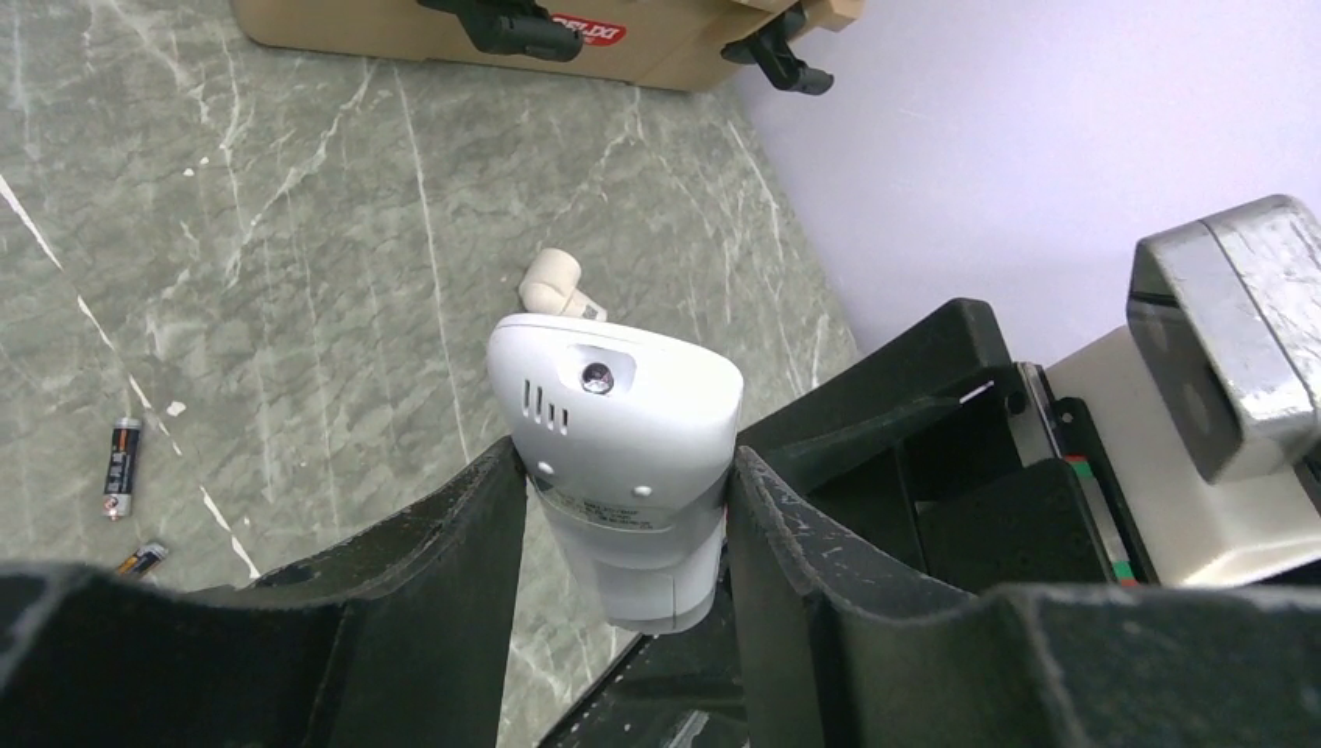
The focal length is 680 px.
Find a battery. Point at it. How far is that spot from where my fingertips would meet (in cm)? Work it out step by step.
Where the fingertips would meet: at (631, 457), depth ≈ 14.9 cm
Battery: at (125, 435), depth ≈ 28.6 cm
Ahead = object depth - fingertip depth = 28.6 - 14.9 = 13.7 cm
Right of the fingertips ≈ -22.4 cm
Down from the fingertips ≈ 0.7 cm
Distance = √(ahead² + right² + down²) = √(13.7² + (-22.4)² + 0.7²) = 26.3 cm
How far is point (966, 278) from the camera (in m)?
0.674
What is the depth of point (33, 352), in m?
0.280
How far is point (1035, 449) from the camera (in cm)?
16.5
